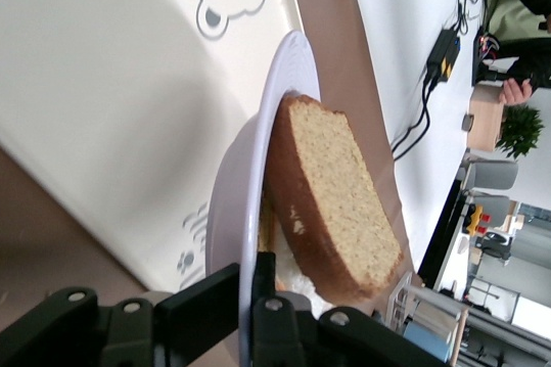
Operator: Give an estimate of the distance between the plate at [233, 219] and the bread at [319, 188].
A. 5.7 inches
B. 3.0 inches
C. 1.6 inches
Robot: C
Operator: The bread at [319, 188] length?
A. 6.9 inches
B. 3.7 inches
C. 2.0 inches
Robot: B
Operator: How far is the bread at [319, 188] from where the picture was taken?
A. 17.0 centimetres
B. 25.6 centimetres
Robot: A
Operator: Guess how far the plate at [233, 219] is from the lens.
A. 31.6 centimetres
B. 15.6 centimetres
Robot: B
